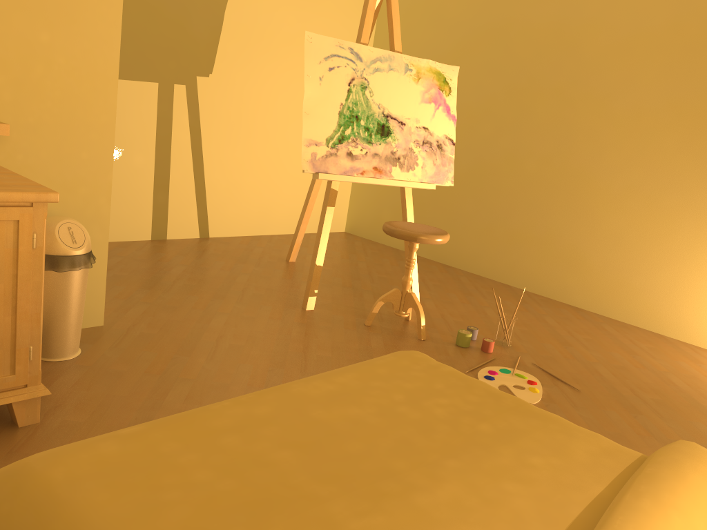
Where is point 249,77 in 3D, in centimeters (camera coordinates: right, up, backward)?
(-77, 140, -456)

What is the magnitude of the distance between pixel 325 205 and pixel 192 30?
1.75 meters

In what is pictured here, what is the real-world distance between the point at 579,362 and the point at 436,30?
9.92ft

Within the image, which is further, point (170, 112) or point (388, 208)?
point (388, 208)

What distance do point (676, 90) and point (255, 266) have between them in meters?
2.89

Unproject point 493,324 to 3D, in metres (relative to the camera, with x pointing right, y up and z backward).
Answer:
(0.82, -0.35, -3.60)

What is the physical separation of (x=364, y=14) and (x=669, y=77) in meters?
1.98

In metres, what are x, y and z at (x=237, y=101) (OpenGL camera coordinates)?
(-0.86, 1.21, -4.55)

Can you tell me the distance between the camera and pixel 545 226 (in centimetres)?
444

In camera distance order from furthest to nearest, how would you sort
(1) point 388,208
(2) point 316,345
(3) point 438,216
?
(1) point 388,208, (3) point 438,216, (2) point 316,345

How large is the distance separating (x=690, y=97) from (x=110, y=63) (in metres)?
3.31

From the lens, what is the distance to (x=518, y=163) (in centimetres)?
455

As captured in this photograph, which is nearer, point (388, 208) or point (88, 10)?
point (88, 10)

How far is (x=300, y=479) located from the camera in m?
1.07

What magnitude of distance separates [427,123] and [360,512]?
2912mm

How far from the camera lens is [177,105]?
13.8 feet

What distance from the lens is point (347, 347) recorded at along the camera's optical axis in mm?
2890

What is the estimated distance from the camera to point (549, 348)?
333cm

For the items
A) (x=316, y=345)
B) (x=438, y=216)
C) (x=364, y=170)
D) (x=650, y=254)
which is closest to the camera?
(x=316, y=345)

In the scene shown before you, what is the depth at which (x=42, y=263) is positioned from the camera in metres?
1.76

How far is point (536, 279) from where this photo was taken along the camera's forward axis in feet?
14.8

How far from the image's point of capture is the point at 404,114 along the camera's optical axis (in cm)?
351

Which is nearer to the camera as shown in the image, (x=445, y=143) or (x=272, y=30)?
(x=445, y=143)
